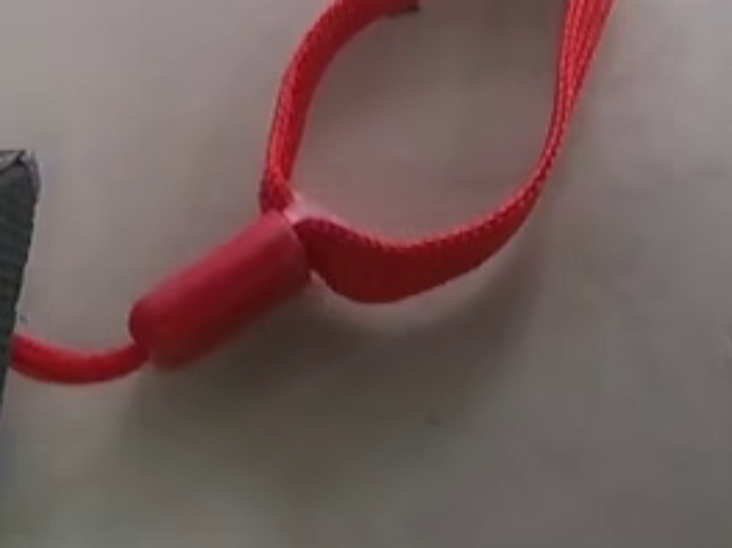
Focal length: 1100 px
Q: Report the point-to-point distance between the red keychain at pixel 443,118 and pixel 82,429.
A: Roughly 4.6 centimeters.
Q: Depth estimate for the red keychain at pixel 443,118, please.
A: Around 11.2 centimeters.
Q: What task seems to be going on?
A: handling a red strap
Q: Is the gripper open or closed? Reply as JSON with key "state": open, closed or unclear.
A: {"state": "unclear"}
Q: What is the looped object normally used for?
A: holding or attaching small items
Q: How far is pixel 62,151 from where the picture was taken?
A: The depth is 11.2 centimeters.
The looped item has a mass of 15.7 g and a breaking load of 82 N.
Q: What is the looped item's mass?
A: 15.7 g
